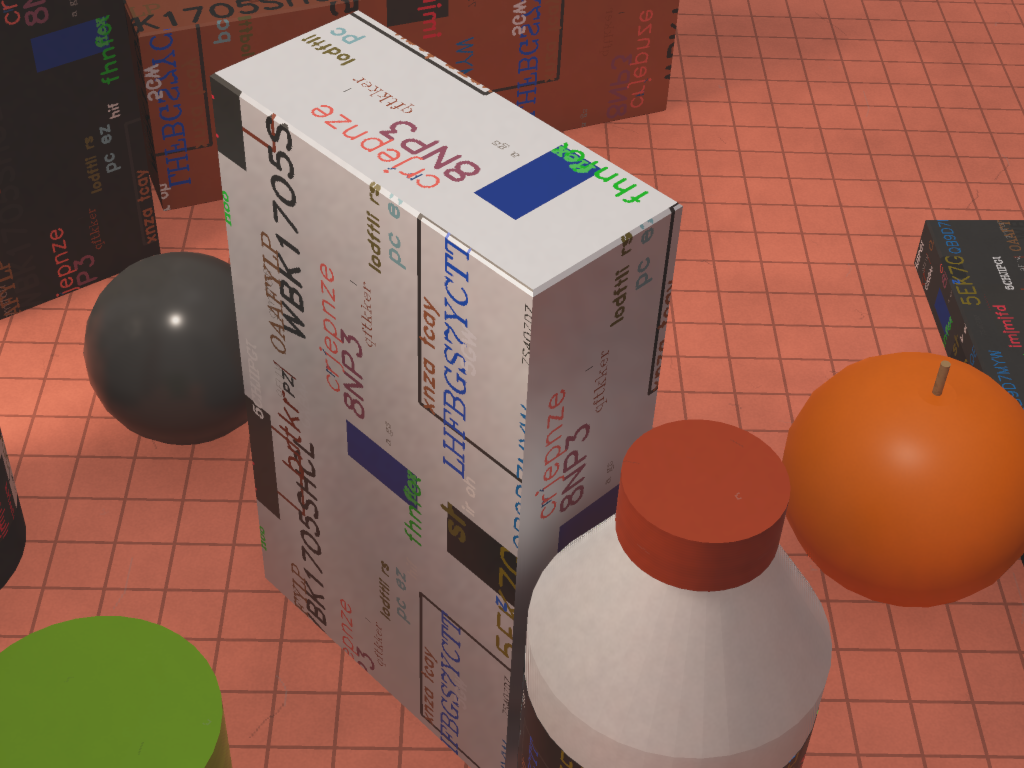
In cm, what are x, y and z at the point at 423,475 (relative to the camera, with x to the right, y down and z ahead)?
(-1.9, 2.0, 33.9)

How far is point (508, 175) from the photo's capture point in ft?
0.991

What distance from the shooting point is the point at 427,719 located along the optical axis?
39.9 cm

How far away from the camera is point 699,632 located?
0.920 feet

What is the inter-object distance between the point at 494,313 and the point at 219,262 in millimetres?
187

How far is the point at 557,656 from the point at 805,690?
4.7 cm

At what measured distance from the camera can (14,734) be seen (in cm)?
31.9

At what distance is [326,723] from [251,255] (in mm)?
128

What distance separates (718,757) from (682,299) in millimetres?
264

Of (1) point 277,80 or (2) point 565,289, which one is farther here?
(1) point 277,80

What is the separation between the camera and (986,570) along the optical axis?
40.6cm

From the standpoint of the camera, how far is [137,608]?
1.401 ft

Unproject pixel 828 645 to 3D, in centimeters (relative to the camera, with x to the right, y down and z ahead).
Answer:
(6.1, 5.1, 30.4)

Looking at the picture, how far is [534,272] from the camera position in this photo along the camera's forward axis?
281 mm

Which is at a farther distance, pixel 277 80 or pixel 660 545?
pixel 277 80

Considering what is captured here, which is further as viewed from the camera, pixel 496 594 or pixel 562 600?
pixel 496 594

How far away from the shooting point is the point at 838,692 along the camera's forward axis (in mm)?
415
